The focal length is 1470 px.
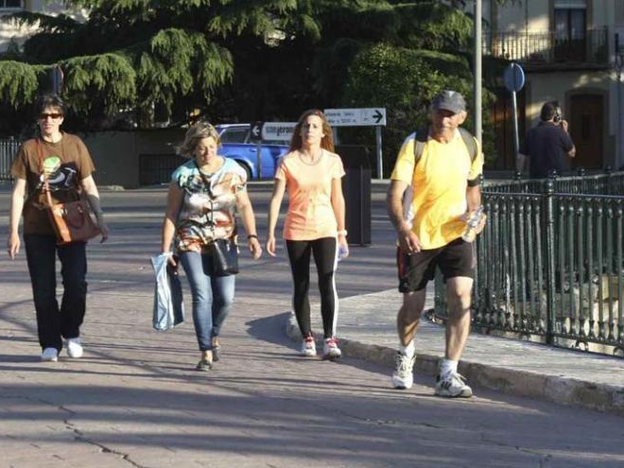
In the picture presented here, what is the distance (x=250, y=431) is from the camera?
25.5 feet

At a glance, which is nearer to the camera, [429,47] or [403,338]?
[403,338]

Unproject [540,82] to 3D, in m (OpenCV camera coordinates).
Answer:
(8.03, -5.32, 51.48)

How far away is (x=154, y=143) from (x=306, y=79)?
6352 millimetres

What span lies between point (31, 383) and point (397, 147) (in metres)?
30.3

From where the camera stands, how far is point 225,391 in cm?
914

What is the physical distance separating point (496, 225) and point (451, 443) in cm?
412

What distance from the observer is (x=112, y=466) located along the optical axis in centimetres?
692

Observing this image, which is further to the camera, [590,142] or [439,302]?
[590,142]

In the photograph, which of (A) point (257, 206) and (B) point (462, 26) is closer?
(A) point (257, 206)

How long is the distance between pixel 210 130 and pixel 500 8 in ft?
136

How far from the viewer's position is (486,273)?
37.9ft

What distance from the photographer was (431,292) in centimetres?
1399

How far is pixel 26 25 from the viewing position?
42470 millimetres

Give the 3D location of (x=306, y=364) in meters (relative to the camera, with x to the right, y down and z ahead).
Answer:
(-0.04, 0.93, 10.42)

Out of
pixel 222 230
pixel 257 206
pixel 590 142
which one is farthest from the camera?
pixel 590 142

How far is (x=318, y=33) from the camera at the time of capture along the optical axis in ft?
130

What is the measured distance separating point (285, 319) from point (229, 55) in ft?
89.8

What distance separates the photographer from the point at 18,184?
10.2 metres

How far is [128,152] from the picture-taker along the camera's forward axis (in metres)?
45.7

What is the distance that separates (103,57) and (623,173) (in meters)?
23.8

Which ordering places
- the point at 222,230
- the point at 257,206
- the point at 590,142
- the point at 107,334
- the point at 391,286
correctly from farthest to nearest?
1. the point at 590,142
2. the point at 257,206
3. the point at 391,286
4. the point at 107,334
5. the point at 222,230

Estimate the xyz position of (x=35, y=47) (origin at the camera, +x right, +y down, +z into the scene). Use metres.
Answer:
(-7.71, -5.19, 41.03)
